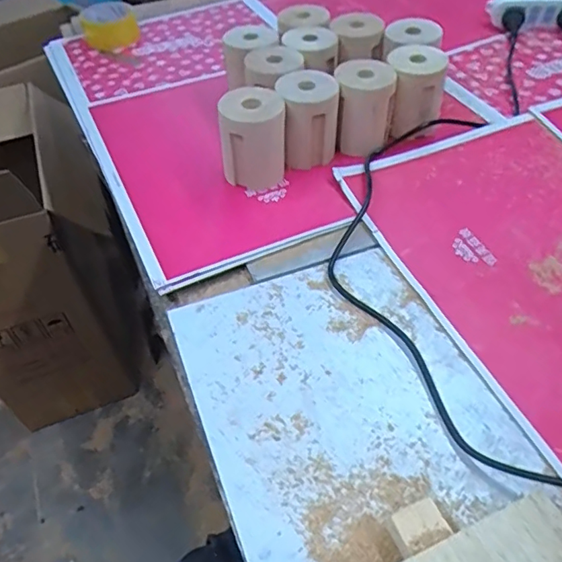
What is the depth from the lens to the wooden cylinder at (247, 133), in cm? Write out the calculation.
Edge pixels: (252, 86), (252, 191)
Real size parallel to the image plane: about 13.2 cm
Size in the image = 191 - 86 = 105 px
Focal length: about 540 px
Depth = focal length * real size / size in the image = 540 * 13.2 / 105 = 67.9 cm
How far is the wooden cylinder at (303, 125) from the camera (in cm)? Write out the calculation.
Edge pixels: (304, 69), (318, 166)
Real size parallel to the image plane: about 12.6 cm
Size in the image = sqrt((318 - 304)^2 + (166 - 69)^2) = 98 px
Depth = focal length * real size / size in the image = 540 * 12.6 / 98 = 69.4 cm
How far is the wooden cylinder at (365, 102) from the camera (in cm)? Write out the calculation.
Edge pixels: (365, 59), (365, 156)
Real size parallel to the image plane: about 12.9 cm
Size in the image = 156 - 59 = 97 px
Depth = focal length * real size / size in the image = 540 * 12.9 / 97 = 71.8 cm
